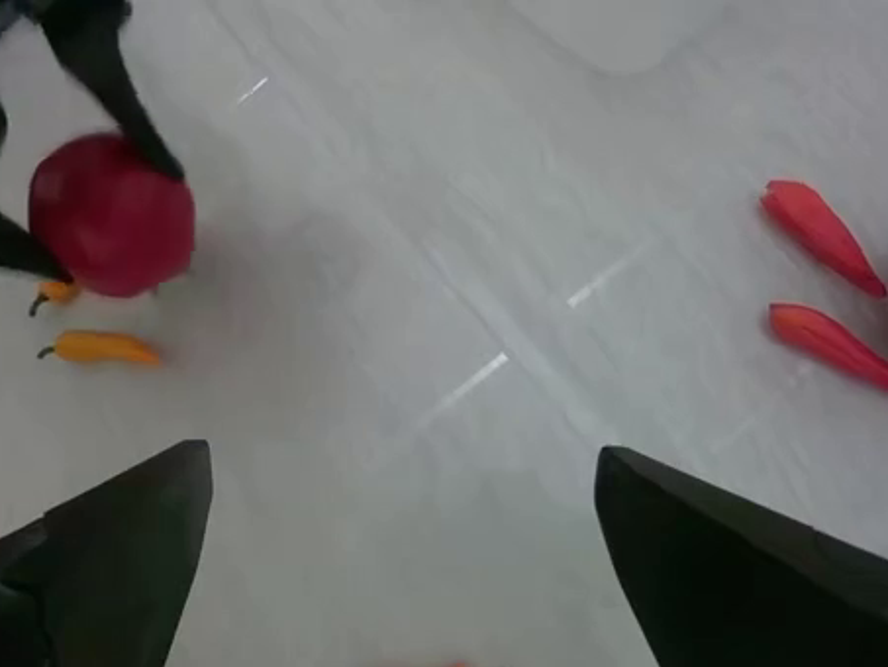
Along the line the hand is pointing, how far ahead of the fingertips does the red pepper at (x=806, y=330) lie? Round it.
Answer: 13 cm.
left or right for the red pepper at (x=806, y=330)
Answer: Right.
